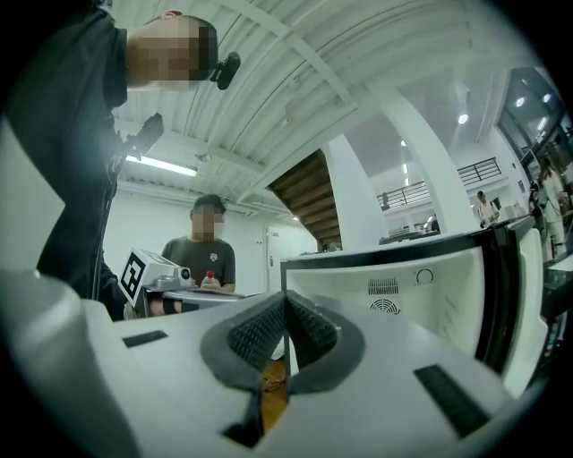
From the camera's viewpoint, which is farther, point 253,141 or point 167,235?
point 167,235

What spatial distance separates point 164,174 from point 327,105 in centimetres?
308.2

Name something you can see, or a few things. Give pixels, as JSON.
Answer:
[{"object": "fridge", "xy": [403, 287]}]

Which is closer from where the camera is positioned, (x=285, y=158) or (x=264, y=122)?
(x=264, y=122)

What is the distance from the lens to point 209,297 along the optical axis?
0.136 metres

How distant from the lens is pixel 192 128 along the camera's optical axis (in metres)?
1.376

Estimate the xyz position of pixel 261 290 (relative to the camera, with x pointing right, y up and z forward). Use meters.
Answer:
(-0.663, -1.782, 3.516)

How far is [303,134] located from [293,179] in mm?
953

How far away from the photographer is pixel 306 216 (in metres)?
3.088

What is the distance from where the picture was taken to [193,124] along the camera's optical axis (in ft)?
4.377

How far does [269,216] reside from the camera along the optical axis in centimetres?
417.7

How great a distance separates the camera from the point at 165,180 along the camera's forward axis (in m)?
2.215

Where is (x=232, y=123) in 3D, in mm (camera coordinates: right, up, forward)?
(-705, 1354, 1467)

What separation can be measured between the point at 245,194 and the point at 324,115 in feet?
6.745

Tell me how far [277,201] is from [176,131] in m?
2.538

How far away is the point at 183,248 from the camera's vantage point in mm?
708

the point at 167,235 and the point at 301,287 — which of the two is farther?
the point at 167,235

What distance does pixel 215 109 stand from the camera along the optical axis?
3.981ft
